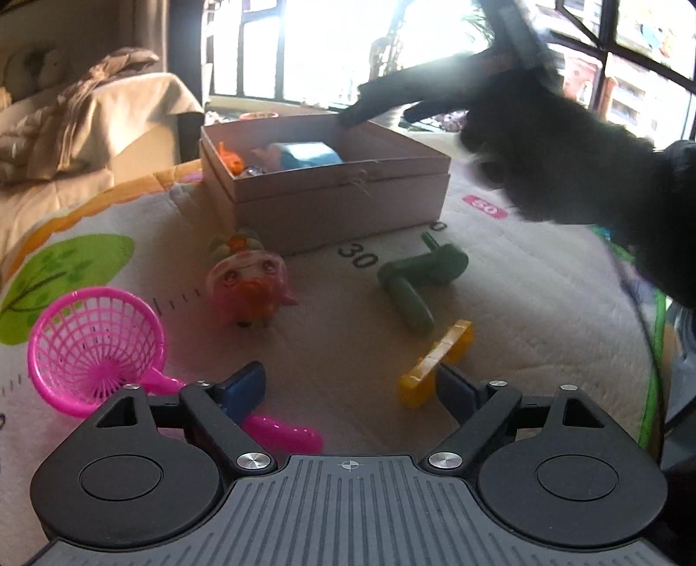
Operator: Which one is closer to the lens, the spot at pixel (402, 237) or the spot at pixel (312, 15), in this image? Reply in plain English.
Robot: The nearer one is the spot at pixel (402, 237).
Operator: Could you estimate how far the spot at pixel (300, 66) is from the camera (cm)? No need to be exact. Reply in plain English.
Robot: 251 cm.
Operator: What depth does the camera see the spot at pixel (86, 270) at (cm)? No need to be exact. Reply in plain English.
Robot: Depth: 21 cm.
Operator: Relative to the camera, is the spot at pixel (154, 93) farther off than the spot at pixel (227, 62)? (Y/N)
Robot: N
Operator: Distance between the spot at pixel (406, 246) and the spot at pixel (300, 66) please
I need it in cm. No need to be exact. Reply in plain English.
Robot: The distance is about 307 cm.
